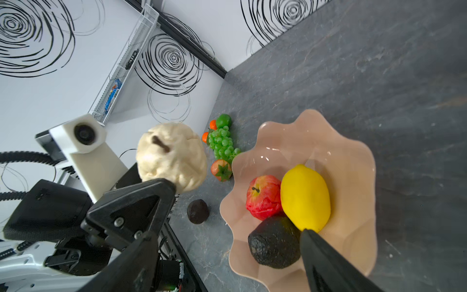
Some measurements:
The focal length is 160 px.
**Question:** If someone wrongly assumed the streaked red plastic apple and the dark round fruit at x=197, y=210 were equally far from the camera, would they underestimate or overestimate how big the streaked red plastic apple is compared with the dark round fruit at x=197, y=210?
**Answer:** overestimate

**Question:** Would the streaked red plastic apple need a longer hook than the dark round fruit at x=197, y=210 to pull it in to the camera?
**Answer:** no

